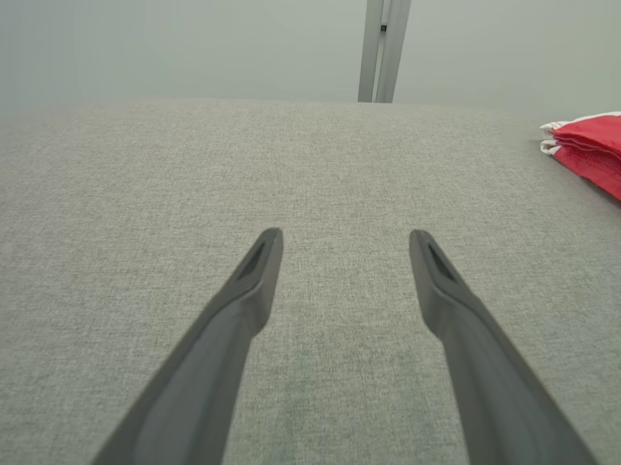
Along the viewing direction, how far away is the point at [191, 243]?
Around 0.198 m.
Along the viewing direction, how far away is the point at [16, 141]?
Around 0.305 m.
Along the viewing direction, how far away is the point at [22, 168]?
Around 0.264 m.
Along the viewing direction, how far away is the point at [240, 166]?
Around 0.256 m.
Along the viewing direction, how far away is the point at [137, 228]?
Around 0.207 m.
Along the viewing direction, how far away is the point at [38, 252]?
Around 0.196 m.
